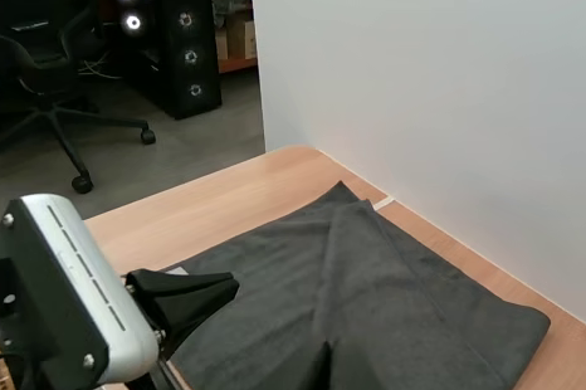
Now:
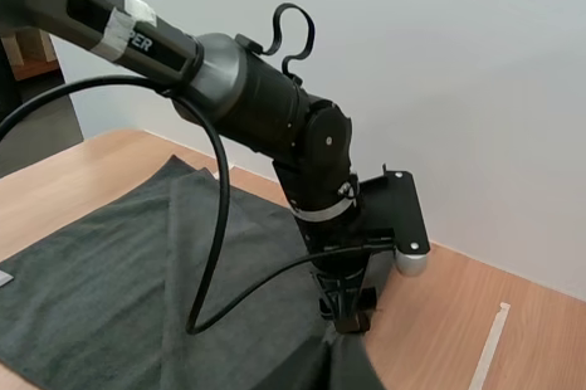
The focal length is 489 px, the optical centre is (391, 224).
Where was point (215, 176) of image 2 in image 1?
[374, 209]
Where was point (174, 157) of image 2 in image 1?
[340, 183]
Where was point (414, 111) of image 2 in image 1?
out of view
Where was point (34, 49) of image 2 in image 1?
[238, 48]
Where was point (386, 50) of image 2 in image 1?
[580, 120]
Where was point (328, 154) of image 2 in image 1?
moved
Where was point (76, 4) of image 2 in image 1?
moved
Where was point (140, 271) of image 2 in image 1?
[293, 294]
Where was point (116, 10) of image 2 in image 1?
moved
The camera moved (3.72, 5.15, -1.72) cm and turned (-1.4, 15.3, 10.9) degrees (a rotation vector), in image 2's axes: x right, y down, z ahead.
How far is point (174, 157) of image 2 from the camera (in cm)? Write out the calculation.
In image 1: (340, 183)
Lens distortion: small
With the camera's turn undone = (340, 183) rotated by (1.4, -15.3, -10.9) degrees = (193, 192)
Parallax in y = 192 - 157 = 35 px
Pixels from centre = 192 - 224 = -32 px
Depth = (focal length * move down - pixels from centre * move ahead) / parallax = (489 * 5.15 - (-32) * (-1.72)) / 35 = (2518.35 - 55.04) / 35 = 2463.31 / 35 = 70.4 cm
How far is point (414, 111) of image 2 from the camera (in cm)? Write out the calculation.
In image 1: out of view, so can't triangulate
Depth by eye ≈ 56.5 cm
